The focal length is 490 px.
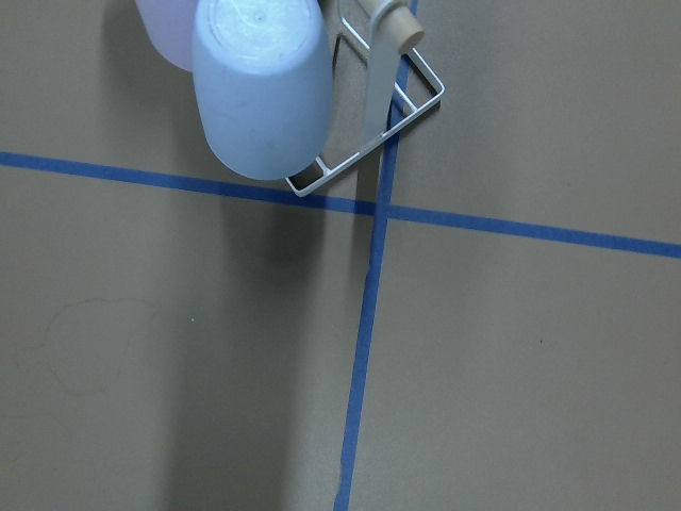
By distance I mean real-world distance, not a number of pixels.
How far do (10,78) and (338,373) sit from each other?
33.3 cm

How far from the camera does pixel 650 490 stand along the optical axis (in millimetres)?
351

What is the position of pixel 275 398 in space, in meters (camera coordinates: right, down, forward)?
(-0.048, 0.105, 0.356)

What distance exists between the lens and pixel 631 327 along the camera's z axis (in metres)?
0.359

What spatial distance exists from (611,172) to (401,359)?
0.209 m

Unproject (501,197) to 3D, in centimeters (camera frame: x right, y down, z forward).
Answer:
(12.0, -4.2, 36.5)

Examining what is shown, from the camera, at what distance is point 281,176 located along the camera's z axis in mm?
294

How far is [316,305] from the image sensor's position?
360 millimetres

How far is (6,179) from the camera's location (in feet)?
1.200

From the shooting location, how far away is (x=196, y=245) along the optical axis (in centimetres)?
36.3

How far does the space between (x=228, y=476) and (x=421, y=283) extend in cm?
19.7

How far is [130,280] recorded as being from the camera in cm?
36.2

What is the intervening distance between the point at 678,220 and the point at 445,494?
10.42 inches

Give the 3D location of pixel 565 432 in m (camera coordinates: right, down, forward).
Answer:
(0.162, 0.129, 0.354)

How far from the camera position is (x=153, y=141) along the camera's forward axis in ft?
1.205

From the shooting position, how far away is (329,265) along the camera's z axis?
0.362 metres

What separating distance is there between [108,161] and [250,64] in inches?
8.22

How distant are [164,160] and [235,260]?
9.2 cm
